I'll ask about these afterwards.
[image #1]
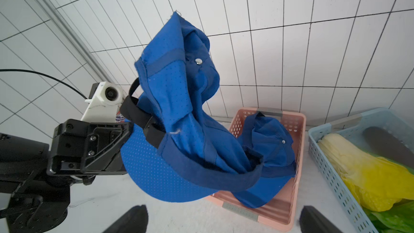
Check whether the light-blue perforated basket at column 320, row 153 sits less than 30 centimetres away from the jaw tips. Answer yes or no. no
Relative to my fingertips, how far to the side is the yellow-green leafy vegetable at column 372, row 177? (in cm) right 28.9 centimetres
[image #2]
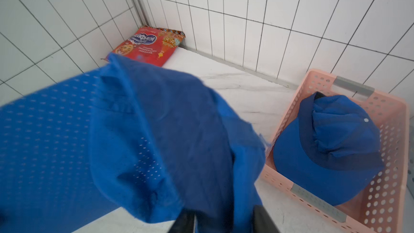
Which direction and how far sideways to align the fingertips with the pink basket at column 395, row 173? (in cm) right 30.4 centimetres
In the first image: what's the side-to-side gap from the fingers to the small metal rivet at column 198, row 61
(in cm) left 2.6 centimetres
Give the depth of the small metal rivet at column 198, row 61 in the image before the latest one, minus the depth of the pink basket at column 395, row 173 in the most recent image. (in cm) -11.9 centimetres
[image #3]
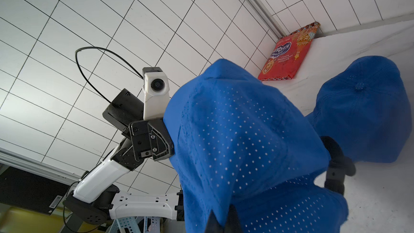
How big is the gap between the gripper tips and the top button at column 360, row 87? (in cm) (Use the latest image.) 36.5 centimetres
